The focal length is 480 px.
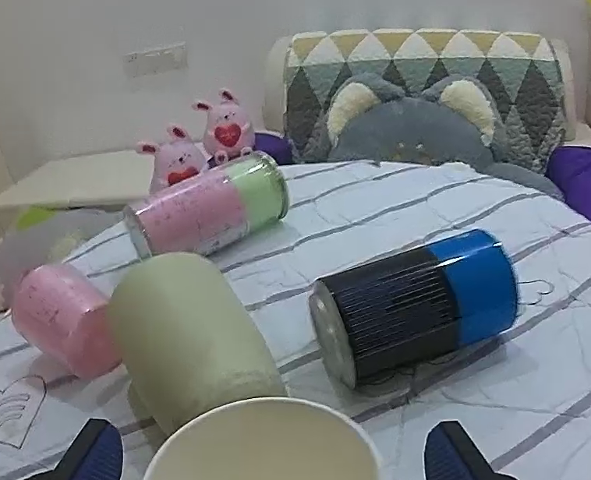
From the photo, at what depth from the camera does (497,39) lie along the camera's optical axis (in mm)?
1014

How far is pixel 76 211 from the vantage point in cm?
127.6

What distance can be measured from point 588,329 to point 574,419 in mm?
80

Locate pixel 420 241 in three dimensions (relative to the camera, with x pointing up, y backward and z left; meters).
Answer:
(0.000, -0.389, -0.103)

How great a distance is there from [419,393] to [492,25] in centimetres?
112.0

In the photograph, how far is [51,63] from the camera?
153.1 centimetres

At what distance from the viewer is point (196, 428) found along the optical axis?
0.15 meters

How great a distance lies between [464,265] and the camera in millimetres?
252

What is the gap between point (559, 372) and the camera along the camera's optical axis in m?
0.24

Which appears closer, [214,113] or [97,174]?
[214,113]

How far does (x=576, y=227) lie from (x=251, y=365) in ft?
1.07

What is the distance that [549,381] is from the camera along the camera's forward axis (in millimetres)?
239

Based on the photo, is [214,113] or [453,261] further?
[214,113]

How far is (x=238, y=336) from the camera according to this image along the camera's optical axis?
0.23 metres

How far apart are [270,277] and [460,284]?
0.547 feet

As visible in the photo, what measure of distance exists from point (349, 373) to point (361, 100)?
852mm

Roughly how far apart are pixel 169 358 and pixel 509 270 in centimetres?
18.7

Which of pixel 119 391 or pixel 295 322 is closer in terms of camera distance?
pixel 119 391

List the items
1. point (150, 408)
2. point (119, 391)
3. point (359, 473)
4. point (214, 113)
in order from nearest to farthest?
point (359, 473)
point (150, 408)
point (119, 391)
point (214, 113)

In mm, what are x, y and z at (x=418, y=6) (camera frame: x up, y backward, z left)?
(606, -1107, -316)

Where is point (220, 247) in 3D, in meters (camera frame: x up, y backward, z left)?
(-0.006, -0.412, 0.065)

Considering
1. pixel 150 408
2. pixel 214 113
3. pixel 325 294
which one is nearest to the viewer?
pixel 150 408

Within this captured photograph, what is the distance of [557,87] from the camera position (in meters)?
0.93
